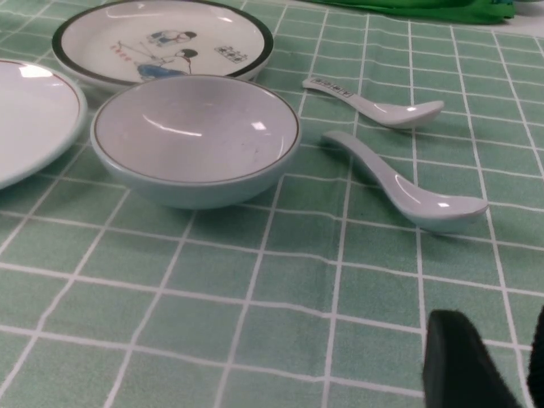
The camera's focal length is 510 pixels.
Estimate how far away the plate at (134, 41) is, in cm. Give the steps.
Real span ≈ 18.8 cm
Edges: (54, 51), (270, 32)
Span in pixels = √((270 - 54)² + (51 - 32)²) = 217 px
Distance from the camera = focal length × real span / span in pixels = 510 × 18.8 / 217 = 44.2 cm
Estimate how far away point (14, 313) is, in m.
0.264
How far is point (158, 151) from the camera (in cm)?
35.3
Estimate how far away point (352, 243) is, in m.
0.322
